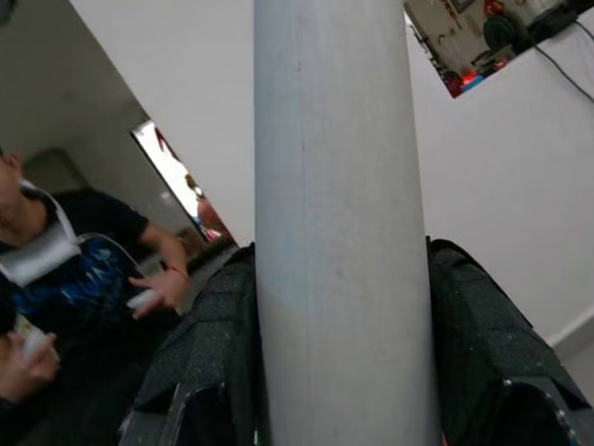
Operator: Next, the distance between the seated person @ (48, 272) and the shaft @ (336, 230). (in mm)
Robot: Roughly 1106 mm
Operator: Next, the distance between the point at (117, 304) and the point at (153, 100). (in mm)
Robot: Roughly 521 mm
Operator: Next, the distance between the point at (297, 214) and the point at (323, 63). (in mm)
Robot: Roughly 27 mm
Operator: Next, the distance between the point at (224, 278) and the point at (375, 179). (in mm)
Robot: Roughly 35 mm
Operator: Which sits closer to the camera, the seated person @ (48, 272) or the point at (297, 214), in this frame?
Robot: The point at (297, 214)
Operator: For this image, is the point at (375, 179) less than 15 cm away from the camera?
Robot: Yes
